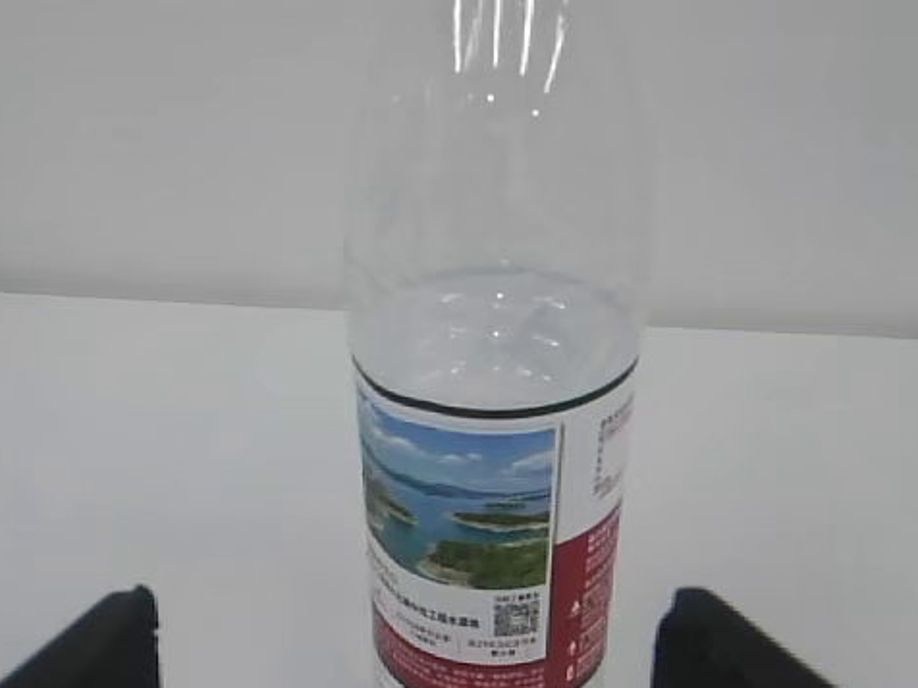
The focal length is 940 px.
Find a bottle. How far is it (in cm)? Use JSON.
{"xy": [496, 211], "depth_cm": 44.4}
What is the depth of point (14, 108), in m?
0.456
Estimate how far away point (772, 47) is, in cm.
38.5
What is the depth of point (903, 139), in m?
0.400
